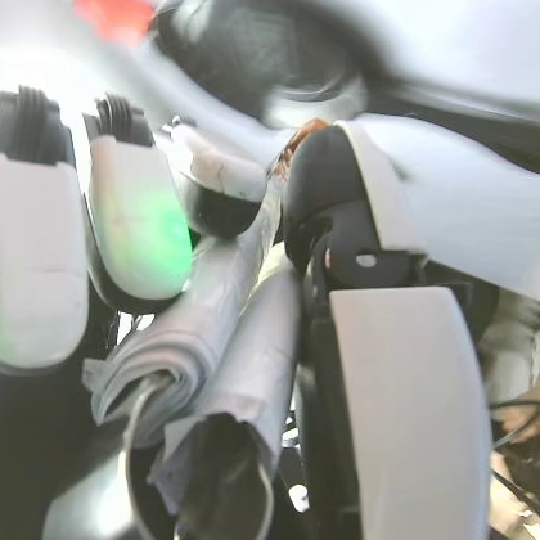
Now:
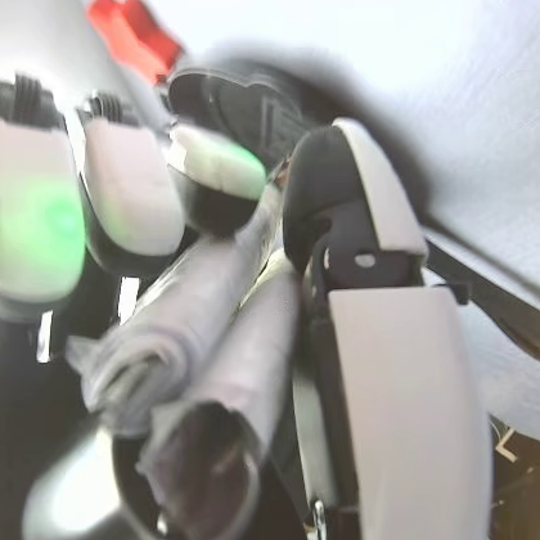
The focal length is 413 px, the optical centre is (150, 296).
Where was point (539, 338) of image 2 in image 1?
[531, 148]
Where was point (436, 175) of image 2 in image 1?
[382, 18]
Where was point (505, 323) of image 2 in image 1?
[496, 144]
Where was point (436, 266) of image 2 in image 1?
[418, 113]
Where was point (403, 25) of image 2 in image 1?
out of view
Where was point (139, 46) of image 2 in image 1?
[122, 6]
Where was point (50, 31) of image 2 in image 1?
[51, 23]
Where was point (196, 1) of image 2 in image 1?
out of view
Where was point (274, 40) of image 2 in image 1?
out of view
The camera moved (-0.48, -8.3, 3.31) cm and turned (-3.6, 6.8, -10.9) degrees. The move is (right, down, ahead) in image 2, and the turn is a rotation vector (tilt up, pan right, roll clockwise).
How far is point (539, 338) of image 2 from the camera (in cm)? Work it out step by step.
Same point in image 1: (531, 148)
Lens distortion: too large to triangulate
Estimated depth ≈ 21.2 cm
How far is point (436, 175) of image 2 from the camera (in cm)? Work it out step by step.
Same point in image 1: (382, 18)
Lens distortion: too large to triangulate
Estimated depth ≈ 18.2 cm
